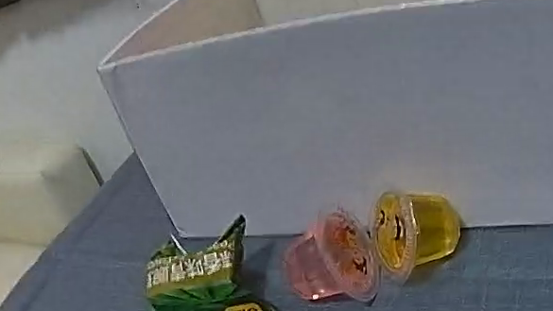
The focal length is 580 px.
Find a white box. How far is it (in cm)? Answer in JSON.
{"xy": [497, 60], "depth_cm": 22.9}
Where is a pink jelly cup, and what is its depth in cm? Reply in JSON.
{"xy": [334, 260], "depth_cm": 25.5}
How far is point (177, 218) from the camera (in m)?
0.340
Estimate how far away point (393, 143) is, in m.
0.269
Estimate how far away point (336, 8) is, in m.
0.435
